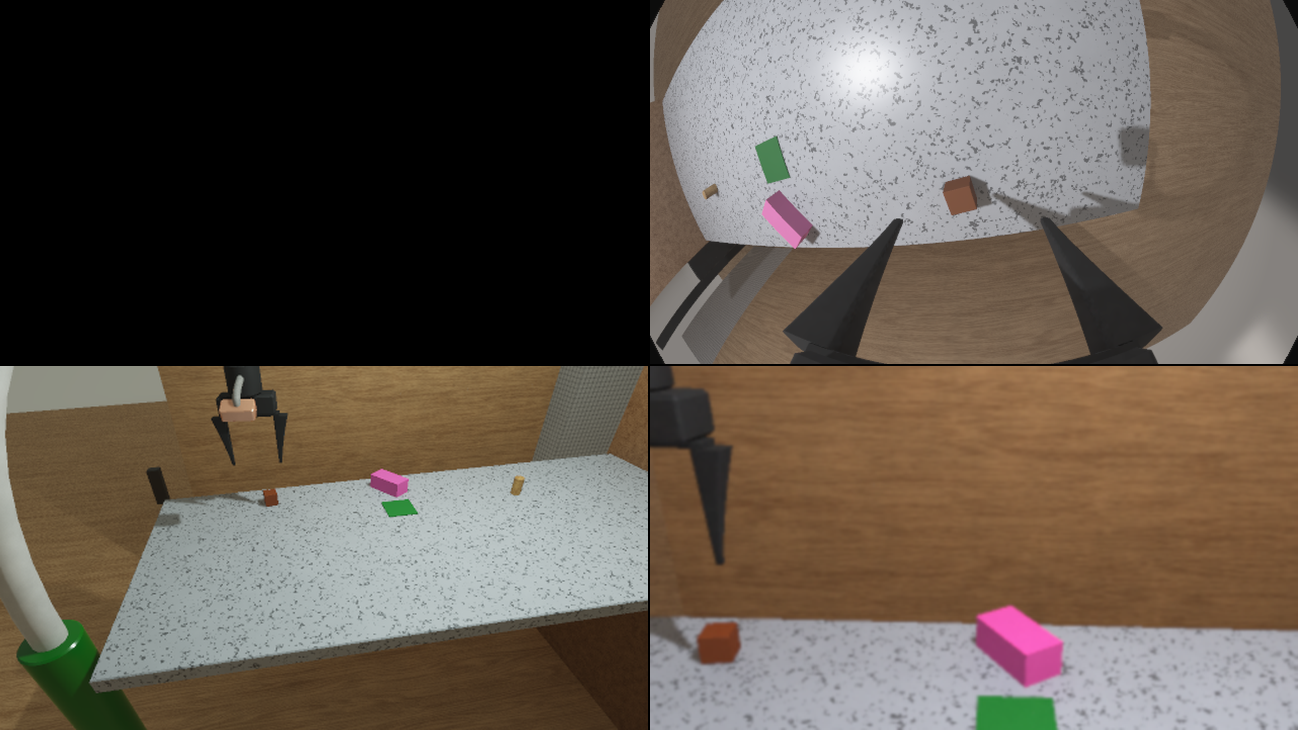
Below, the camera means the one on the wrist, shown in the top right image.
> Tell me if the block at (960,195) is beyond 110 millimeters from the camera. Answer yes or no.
Yes
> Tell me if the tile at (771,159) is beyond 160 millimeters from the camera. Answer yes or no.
Yes
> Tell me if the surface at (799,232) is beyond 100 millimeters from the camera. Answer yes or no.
Yes
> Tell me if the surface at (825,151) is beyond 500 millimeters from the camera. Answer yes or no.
No
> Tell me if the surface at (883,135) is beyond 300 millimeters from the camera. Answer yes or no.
No
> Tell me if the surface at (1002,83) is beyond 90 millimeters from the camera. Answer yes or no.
Yes
